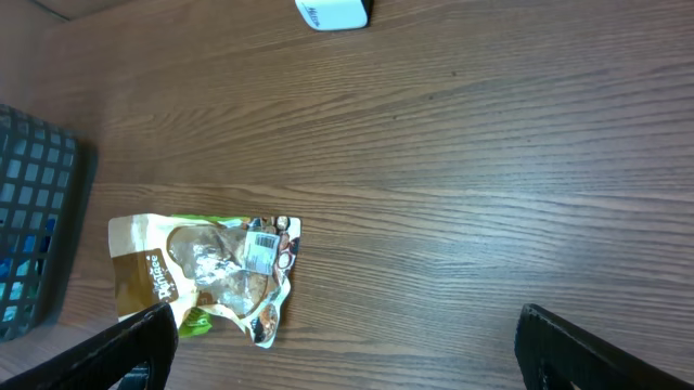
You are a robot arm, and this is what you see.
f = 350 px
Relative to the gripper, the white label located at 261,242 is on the left.
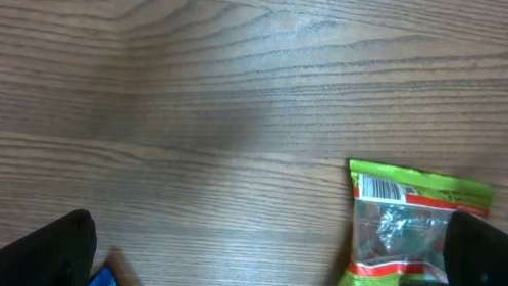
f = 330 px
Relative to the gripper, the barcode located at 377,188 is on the right.
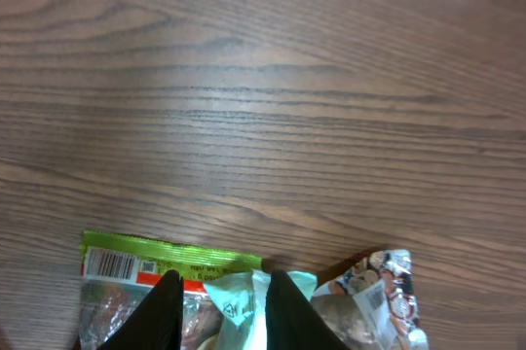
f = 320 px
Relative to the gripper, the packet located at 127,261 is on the left.
